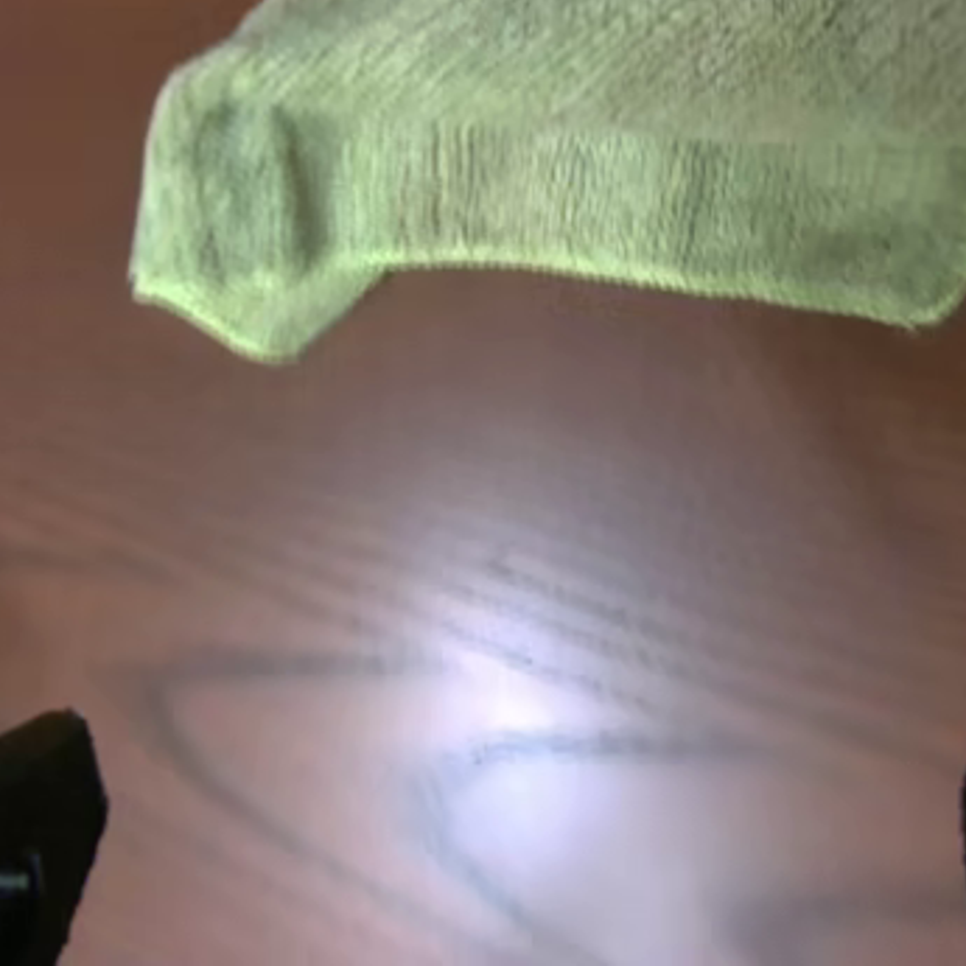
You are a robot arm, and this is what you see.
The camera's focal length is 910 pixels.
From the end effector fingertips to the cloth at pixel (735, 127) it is 14.6 centimeters.
